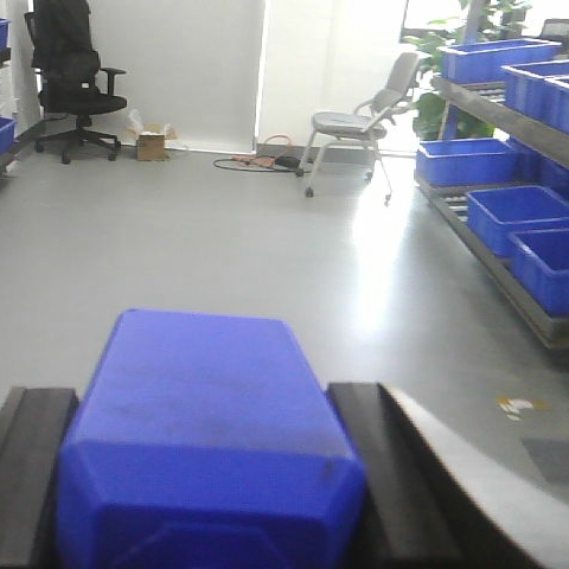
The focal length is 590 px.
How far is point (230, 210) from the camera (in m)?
3.335
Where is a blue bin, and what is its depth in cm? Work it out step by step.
Pixel: (208, 455)
Edge pixels: (65, 439), (347, 439)
Size in the image = 347 - 65 = 282 px
True size ~ 3.9 cm
Distance from the camera = focal length * true size / size in the image = 590 * 3.9 / 282 = 8.2 cm
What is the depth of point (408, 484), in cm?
8.4
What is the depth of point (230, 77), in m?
4.264
